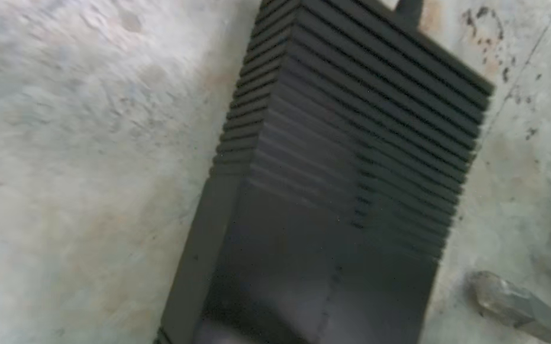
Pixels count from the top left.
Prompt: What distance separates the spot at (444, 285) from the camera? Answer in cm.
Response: Somewhere near 15 cm.

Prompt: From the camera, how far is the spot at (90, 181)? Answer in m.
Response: Roughly 0.10 m from the viewpoint.

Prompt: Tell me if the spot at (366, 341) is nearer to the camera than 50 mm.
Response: No.

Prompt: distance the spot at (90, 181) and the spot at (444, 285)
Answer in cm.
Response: ~13 cm

